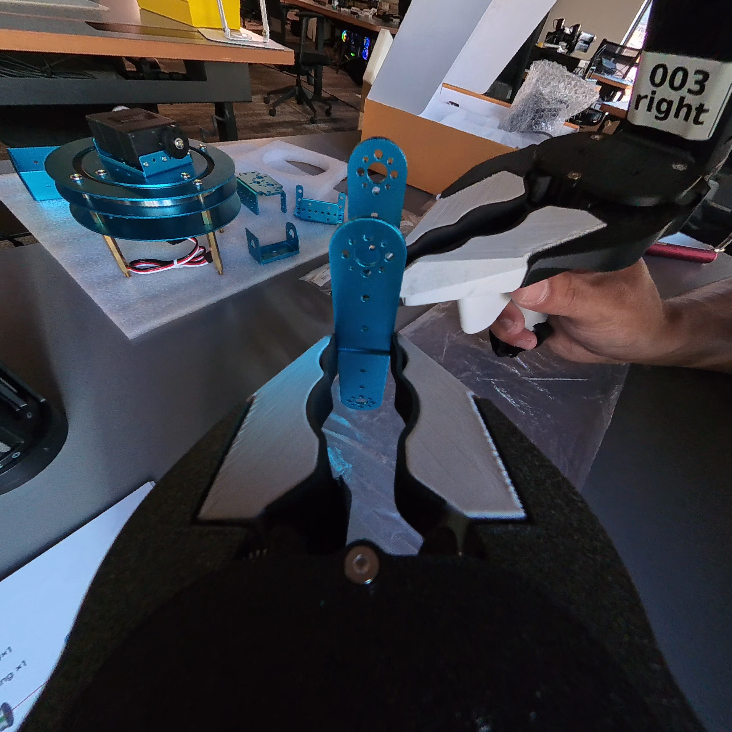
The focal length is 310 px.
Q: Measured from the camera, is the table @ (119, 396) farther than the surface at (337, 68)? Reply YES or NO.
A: NO
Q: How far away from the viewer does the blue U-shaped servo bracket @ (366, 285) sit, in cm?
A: 11 centimeters
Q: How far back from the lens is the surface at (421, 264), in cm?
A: 13 centimeters
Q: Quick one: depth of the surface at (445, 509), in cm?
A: 7 centimeters
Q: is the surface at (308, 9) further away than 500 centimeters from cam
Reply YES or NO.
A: NO
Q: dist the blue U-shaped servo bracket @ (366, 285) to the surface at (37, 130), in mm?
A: 1570 millimeters
